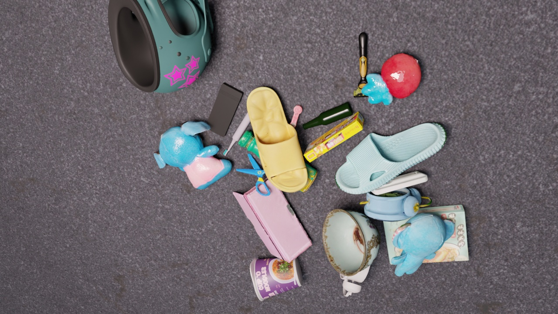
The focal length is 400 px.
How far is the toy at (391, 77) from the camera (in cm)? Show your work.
Edge pixels: (368, 100), (418, 62)
Real size ≈ 13.8 cm
Apparent size = √((418 − 368)² + (100 − 62)²) = 63 px
Depth = focal length × real size / apparent size = 400 × 13.8 / 63 = 87.6 cm
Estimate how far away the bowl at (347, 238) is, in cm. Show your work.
Edge pixels: (350, 210), (350, 275)
Real size ≈ 15.9 cm
Apparent size = 275 − 210 = 65 px
Depth = focal length × real size / apparent size = 400 × 15.9 / 65 = 97.8 cm
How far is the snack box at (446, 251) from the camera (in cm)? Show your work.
Edge pixels: (384, 234), (467, 234)
Real size ≈ 21.1 cm
Apparent size = 467 − 384 = 83 px
Depth = focal length × real size / apparent size = 400 × 21.1 / 83 = 101.7 cm
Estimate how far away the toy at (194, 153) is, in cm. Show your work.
Edge pixels: (172, 127), (207, 187)
Real size ≈ 18.3 cm
Apparent size = √((207 − 172)² + (187 − 127)²) = 69 px
Depth = focal length × real size / apparent size = 400 × 18.3 / 69 = 106.1 cm
